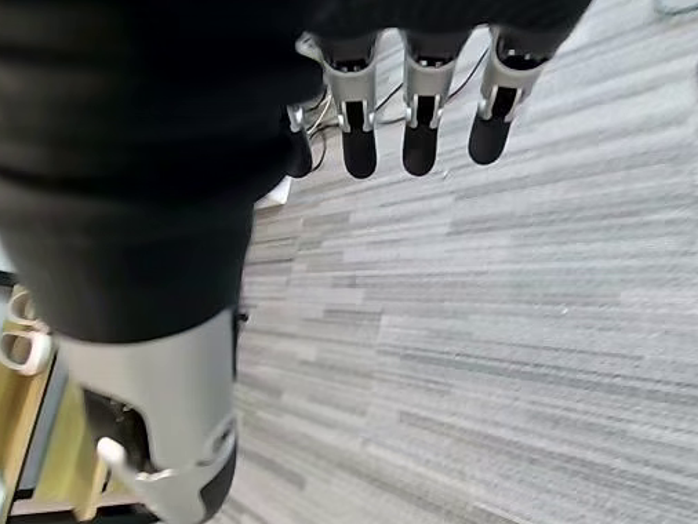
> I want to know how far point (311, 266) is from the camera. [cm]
109.4
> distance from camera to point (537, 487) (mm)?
609
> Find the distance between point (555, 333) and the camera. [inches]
25.5
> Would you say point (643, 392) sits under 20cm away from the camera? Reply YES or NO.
NO
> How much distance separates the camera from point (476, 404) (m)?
0.700
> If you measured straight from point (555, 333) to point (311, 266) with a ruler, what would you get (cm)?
60.7
